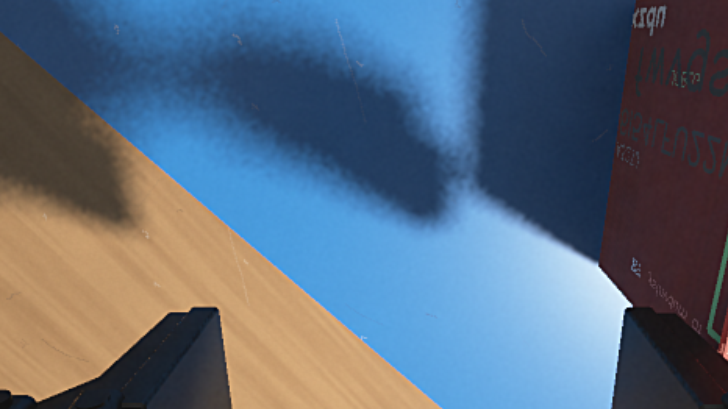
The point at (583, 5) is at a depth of 14.9 centimeters.
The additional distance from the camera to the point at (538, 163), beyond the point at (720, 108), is 5.7 centimeters.
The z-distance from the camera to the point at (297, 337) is 18.6 centimeters.
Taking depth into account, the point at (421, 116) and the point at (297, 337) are 8.4 centimeters apart.
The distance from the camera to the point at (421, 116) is 16.1 centimeters.
